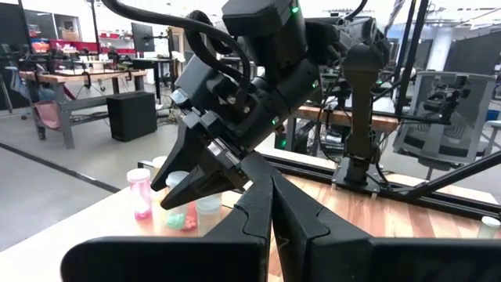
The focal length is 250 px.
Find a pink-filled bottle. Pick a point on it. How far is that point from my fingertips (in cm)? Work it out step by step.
Where the fingertips would meet: at (275, 187), depth ≈ 11.0 cm
Pink-filled bottle: at (138, 175), depth ≈ 31.0 cm
Forward = object depth - fingertip depth = 31.0 - 11.0 = 20.0 cm
Right of the fingertips ≈ -15.0 cm
Down from the fingertips ≈ 2.1 cm
Total distance = √(forward² + right² + down²) = √(20.0² + (-15.0)² + 2.1²) = 25.1 cm
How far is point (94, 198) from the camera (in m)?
2.054
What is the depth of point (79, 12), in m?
4.325
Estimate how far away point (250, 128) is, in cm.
25.3
